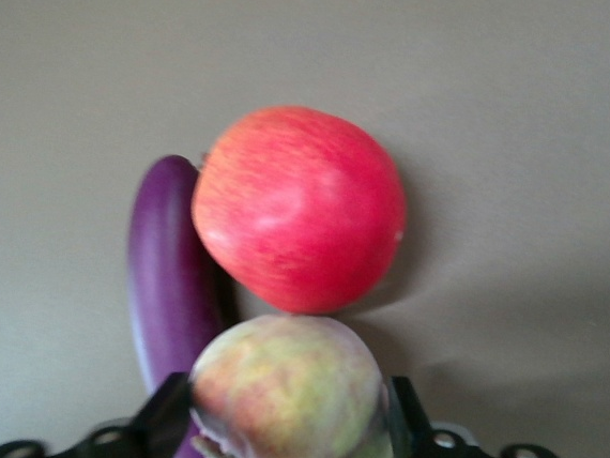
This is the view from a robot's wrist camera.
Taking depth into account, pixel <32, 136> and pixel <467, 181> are two hundred sixty-nine millimetres apart.
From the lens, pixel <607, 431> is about one hundred fifty-two millimetres away.
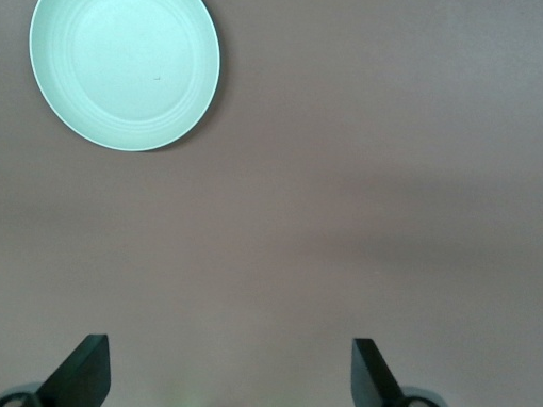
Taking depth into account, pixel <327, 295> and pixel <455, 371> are two hundred forty-three millimetres apart.
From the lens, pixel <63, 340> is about six hundred twenty-two millimetres away.
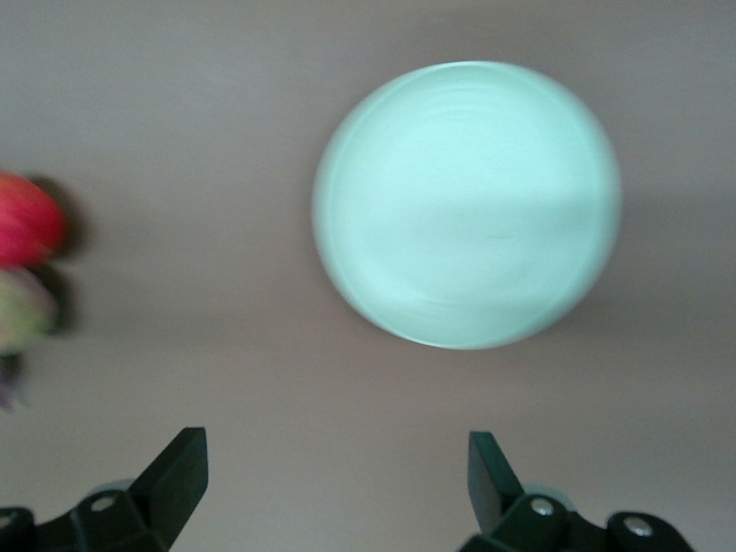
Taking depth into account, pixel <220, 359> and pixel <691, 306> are four hundred twenty-six millimetres apart.
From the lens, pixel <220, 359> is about four hundred thirty-two millimetres away.
